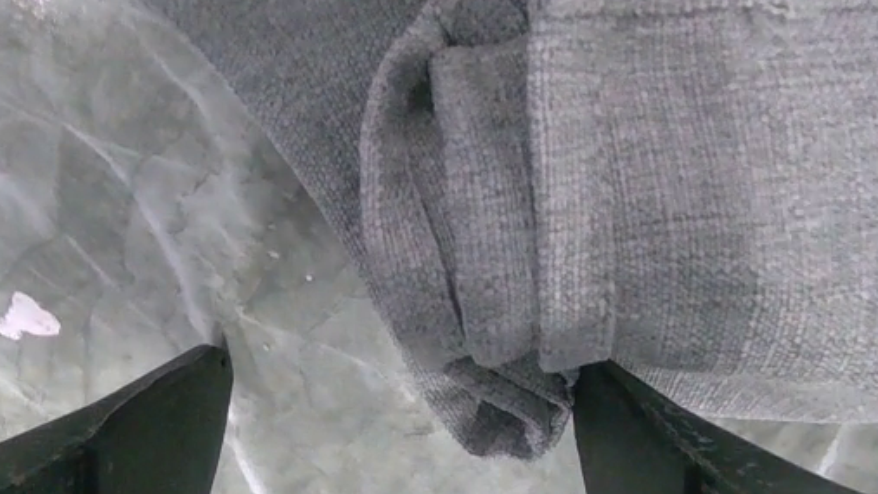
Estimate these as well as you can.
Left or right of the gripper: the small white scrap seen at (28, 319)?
left
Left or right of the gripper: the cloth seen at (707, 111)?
right
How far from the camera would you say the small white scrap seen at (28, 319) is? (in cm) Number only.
14.7
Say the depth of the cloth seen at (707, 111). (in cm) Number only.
11.3
